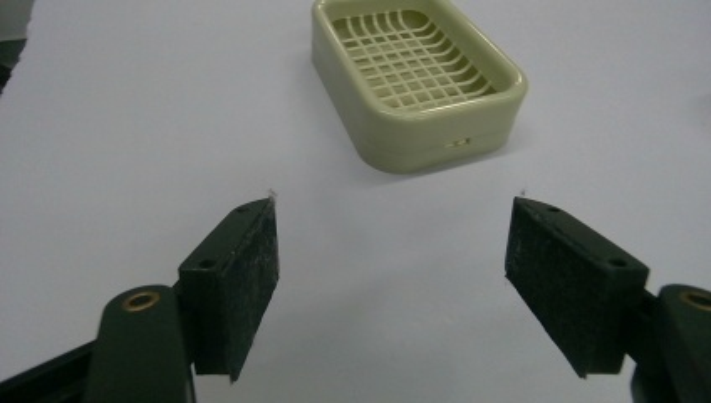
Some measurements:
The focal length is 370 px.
Q: What's the range from the camera to the spot at (51, 254)?
[A] 42.3 centimeters
[B] 14.5 centimeters
[C] 24.8 centimeters
A: [B]
Q: The spot at (495, 121) nearer to the lens than the spot at (312, 336)?
[A] No
[B] Yes
A: [A]
Q: In three-dimensional space, how far apart are the spot at (295, 128) and the spot at (396, 318)?
[A] 21.3 centimeters
[B] 11.2 centimeters
A: [B]
Q: In this picture, how far from the camera is the spot at (56, 64)?
[A] 22.1 centimeters
[B] 39.7 centimeters
A: [A]
Q: Of the spot at (404, 244) and the spot at (295, 128), which lies nearer to the camera?
[A] the spot at (404, 244)
[B] the spot at (295, 128)
A: [A]
Q: depth from camera for the spot at (396, 318)
[A] 23.3 centimeters
[B] 13.5 centimeters
[C] 40.3 centimeters
A: [B]
